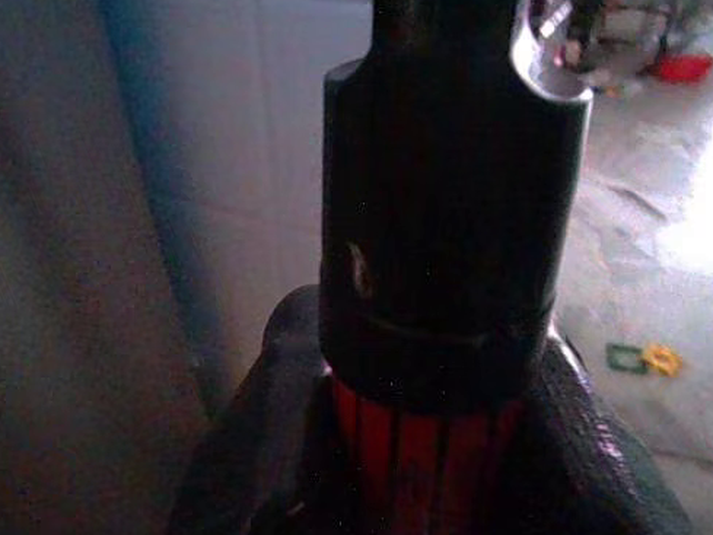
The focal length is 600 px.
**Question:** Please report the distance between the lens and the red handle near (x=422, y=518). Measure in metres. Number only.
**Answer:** 0.069

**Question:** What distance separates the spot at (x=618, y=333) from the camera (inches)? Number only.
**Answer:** 47.1

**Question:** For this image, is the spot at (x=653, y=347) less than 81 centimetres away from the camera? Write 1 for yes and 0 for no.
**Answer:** 0

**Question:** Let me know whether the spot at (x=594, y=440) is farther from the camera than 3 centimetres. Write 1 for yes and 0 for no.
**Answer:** 1

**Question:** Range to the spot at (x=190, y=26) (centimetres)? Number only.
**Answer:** 56.4

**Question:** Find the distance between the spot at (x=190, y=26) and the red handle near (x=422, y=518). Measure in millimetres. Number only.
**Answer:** 581

